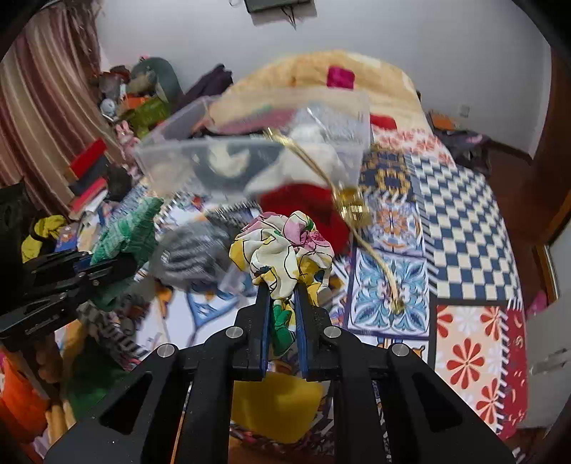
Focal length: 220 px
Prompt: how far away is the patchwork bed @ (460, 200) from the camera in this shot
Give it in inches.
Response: about 7.4 in

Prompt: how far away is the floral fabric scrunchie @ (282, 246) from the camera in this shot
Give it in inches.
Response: about 4.8 in

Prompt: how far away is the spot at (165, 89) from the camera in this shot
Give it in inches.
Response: about 49.9 in

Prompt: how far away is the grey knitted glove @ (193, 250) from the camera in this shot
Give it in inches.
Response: about 6.1 in

